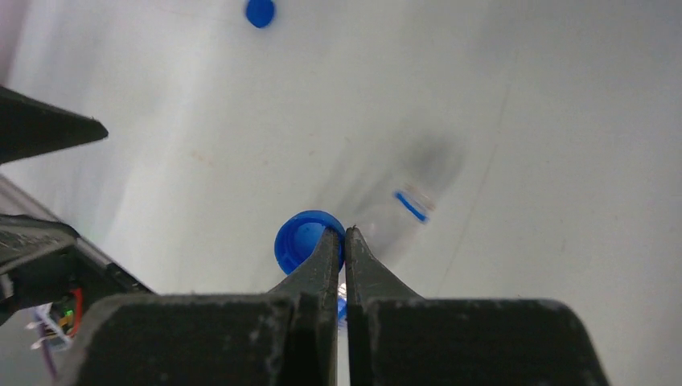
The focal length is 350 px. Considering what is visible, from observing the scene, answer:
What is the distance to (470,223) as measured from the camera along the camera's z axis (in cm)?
27.2

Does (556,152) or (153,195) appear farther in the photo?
(153,195)

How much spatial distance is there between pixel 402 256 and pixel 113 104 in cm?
39.9

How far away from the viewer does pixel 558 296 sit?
24.9cm

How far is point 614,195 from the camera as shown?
0.24 meters

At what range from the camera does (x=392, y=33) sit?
0.986 feet

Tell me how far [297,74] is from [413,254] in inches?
7.87

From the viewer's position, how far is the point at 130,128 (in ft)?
1.36

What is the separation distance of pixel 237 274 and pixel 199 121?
17.0 centimetres

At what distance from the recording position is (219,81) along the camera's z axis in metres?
0.37

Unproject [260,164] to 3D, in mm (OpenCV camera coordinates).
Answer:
(-83, -29, 345)

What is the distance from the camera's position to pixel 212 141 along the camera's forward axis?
1.210ft

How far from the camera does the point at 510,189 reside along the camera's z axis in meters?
0.26

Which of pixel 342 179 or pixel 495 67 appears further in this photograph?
pixel 342 179

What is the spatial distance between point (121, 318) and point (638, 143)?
0.30m

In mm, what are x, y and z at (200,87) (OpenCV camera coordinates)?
(-157, -117, 378)
